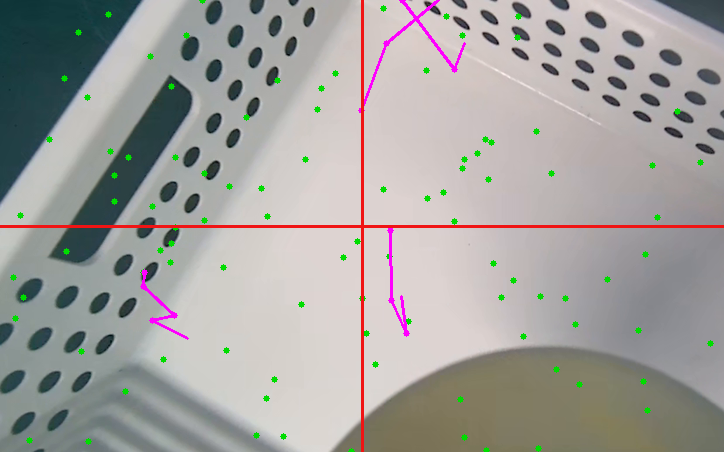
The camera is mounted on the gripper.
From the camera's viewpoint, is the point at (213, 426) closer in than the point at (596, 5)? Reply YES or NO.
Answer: NO
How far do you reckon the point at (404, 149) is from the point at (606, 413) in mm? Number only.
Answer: 207
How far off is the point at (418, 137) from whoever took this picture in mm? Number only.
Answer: 272
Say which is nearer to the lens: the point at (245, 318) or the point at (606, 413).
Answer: point at (606, 413)
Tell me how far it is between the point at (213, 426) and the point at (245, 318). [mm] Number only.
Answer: 42
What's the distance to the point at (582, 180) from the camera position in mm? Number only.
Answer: 249
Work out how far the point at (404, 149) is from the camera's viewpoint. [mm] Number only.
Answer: 272
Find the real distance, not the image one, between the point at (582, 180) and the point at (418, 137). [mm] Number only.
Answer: 77
